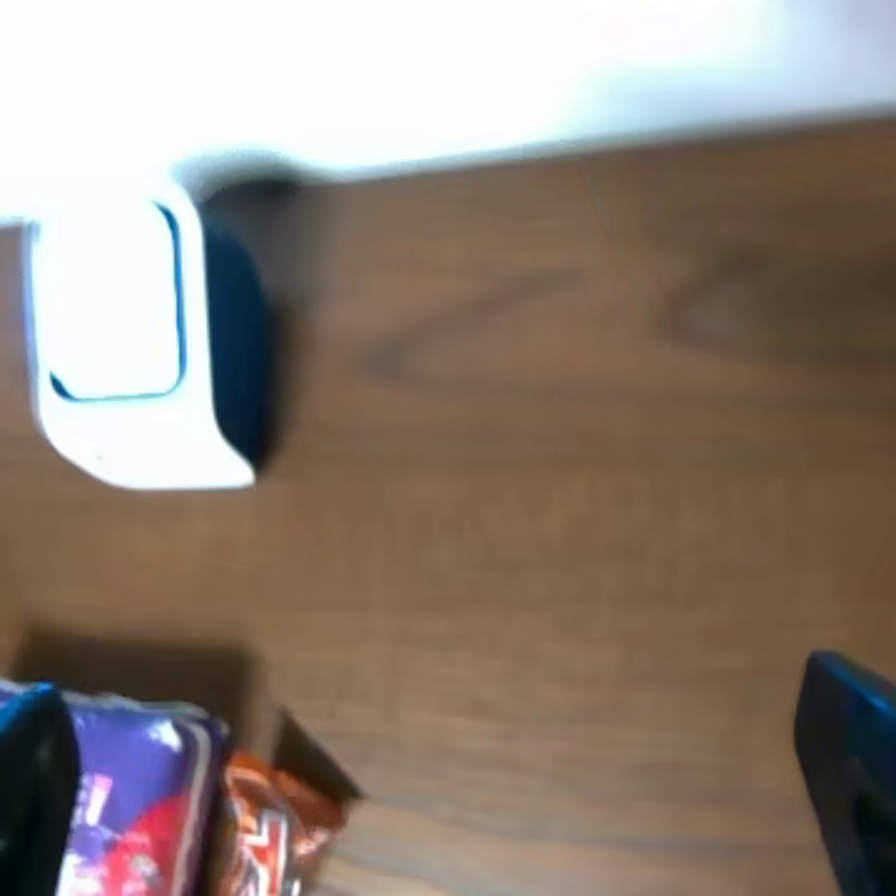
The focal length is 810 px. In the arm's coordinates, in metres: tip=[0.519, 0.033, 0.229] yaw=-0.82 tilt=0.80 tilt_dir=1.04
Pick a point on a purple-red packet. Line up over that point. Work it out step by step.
Purple-red packet: at (153, 745)
Going straight down, the gripper lands at: (589, 728)
Error right in the picture ≈ -0.162 m
Error up in the picture ≈ -0.008 m
Picture right, in the arm's axes = (cos(yaw), sin(yaw)) = (cos(-0.82), sin(-0.82)) = (0.682, -0.731)
Picture up, in the arm's axes = (-sin(yaw), cos(yaw)) = (0.731, 0.682)
Move = error right * picture right + error up * picture up = -0.162 * (0.682, -0.731) + (-0.008) * (0.731, 0.682) = (-0.116, 0.113) m
New position = tip + move = (0.519, 0.033) + (-0.116, 0.113) = (0.403, 0.146) m
Distance to move = sqrt((-0.116)^2 + 0.113^2) = 0.162 m
Lined up to begin with (within 0.02 m)? 0.162 >= 0.02, so no
